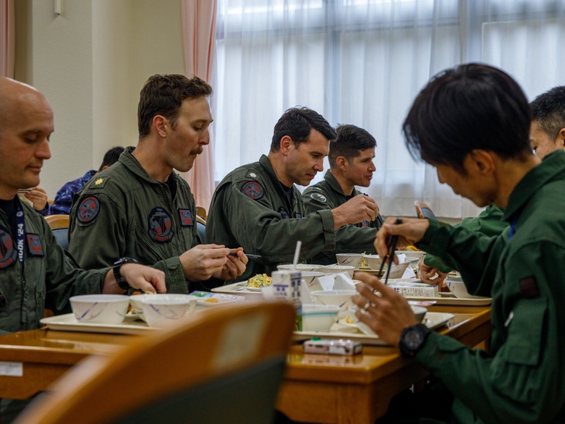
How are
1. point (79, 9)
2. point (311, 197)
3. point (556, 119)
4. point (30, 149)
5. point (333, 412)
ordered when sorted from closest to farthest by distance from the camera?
point (333, 412) → point (30, 149) → point (556, 119) → point (311, 197) → point (79, 9)

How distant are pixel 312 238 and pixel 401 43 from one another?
270 cm

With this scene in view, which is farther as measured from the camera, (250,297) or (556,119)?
(556,119)

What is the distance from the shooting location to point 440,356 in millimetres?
1200

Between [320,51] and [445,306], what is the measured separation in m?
3.68

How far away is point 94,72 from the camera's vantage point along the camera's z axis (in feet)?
17.2

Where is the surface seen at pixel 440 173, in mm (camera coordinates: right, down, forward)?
(294, -72, 1355)

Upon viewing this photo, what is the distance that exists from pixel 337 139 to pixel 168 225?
201 centimetres

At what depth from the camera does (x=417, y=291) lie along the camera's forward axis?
2.01m

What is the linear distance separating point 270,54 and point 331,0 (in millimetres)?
587

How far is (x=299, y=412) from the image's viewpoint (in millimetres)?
1115

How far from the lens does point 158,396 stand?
1.75 ft

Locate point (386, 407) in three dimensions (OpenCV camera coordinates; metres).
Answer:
(0.17, 0.32, 1.18)

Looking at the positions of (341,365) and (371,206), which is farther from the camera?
(371,206)

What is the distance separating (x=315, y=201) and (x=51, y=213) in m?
1.92

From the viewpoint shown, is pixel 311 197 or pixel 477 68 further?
pixel 311 197

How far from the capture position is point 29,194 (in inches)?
183

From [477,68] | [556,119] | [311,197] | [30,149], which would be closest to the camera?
[477,68]

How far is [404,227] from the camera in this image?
5.25ft

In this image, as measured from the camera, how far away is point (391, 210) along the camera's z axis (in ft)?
16.4

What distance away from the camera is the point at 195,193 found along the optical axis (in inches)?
213

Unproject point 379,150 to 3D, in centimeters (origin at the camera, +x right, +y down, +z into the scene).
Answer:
(67, -43, 504)

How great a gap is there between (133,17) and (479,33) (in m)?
2.67
